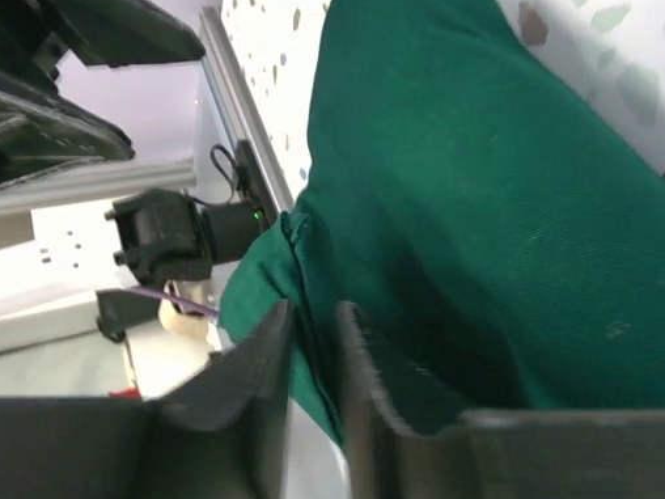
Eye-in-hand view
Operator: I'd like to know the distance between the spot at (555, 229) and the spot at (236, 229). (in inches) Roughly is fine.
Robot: About 16 inches.
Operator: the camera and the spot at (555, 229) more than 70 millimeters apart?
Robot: Yes.
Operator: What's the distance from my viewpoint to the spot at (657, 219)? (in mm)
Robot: About 127 millimeters.
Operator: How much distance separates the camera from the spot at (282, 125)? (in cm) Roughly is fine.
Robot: About 48 centimeters.
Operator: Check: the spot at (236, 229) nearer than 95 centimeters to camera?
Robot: Yes.
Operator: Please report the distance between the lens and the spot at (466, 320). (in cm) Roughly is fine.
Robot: About 15 centimeters.
